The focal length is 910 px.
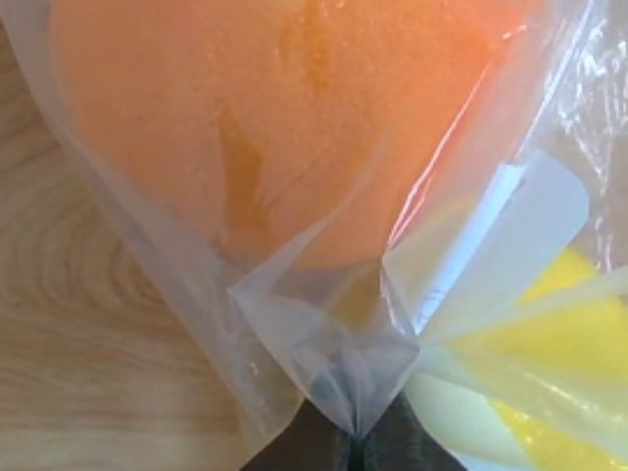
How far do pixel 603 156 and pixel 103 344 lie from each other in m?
0.127

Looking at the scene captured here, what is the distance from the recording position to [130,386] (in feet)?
0.566

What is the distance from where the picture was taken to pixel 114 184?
0.157 meters

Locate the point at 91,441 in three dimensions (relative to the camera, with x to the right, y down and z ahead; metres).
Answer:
(-0.041, 0.039, 0.170)

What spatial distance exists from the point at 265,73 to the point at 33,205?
4.8cm

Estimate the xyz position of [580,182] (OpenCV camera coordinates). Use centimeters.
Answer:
(6.4, -1.3, 21.4)

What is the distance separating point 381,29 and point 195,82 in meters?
0.035

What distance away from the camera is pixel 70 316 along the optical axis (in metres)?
0.166

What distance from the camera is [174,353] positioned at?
17.6 centimetres

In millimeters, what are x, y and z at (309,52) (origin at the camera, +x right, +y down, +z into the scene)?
(-1, -31, 153)

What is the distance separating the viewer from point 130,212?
0.527ft

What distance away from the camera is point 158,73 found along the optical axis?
14.5cm

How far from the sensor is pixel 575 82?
21.2 centimetres

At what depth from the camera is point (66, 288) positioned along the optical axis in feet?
0.542

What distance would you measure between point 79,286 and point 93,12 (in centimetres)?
5.0

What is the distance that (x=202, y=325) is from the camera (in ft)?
0.560

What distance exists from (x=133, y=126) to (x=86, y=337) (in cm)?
4.3
